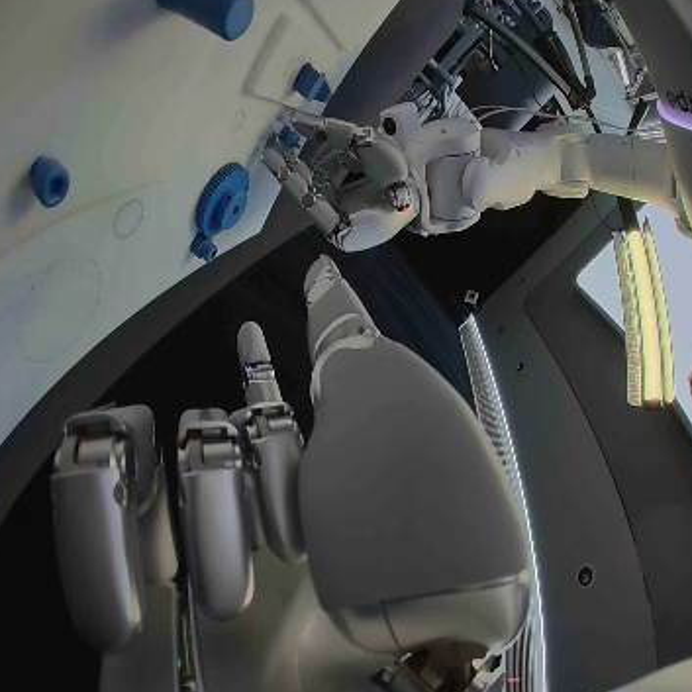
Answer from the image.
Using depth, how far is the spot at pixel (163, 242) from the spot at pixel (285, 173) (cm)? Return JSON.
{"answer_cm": 12.1}

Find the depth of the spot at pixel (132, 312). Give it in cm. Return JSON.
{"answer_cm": 18.1}

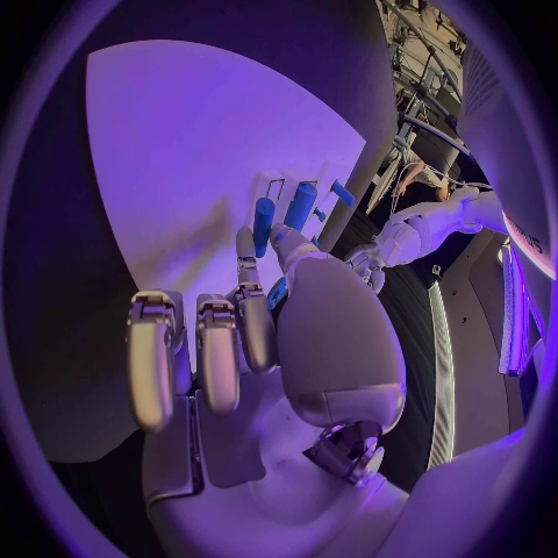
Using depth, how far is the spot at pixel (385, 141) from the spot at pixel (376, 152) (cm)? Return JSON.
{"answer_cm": 7.4}

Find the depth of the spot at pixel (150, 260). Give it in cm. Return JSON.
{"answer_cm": 8.9}

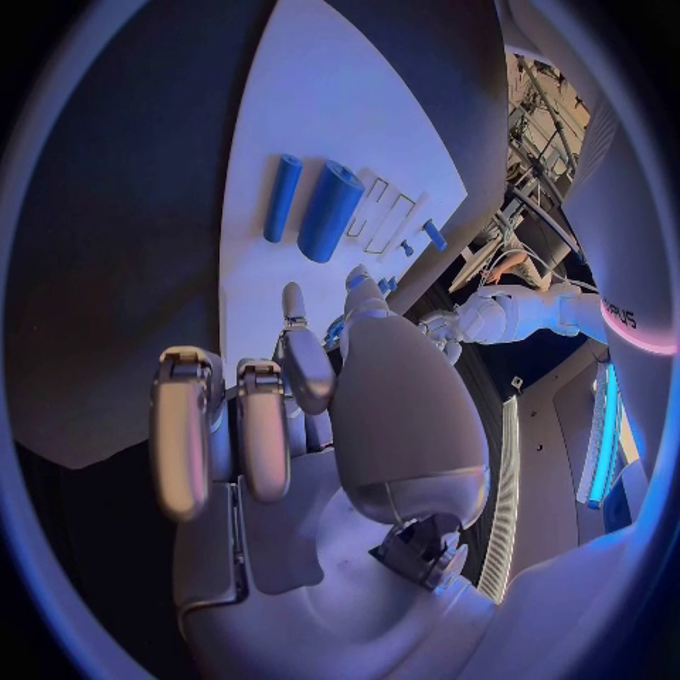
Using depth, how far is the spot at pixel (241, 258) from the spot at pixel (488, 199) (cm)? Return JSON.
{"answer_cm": 57.0}

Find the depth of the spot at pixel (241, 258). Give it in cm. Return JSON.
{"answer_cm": 13.9}

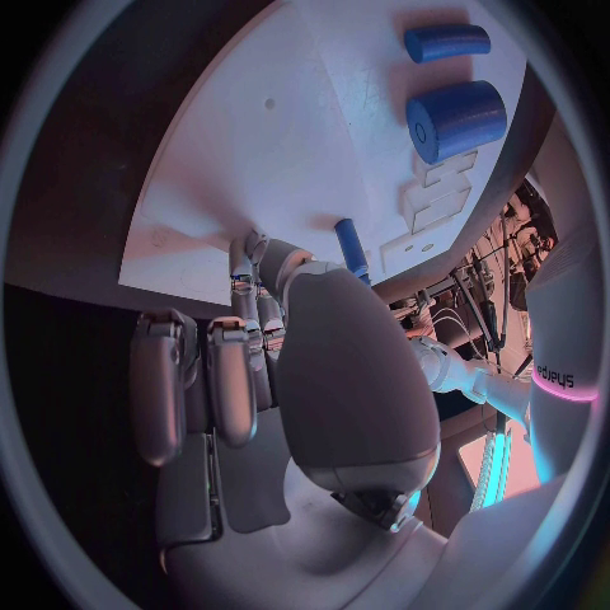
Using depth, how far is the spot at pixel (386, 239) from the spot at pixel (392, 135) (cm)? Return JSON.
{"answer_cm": 12.9}

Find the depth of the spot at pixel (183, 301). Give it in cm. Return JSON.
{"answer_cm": 20.7}

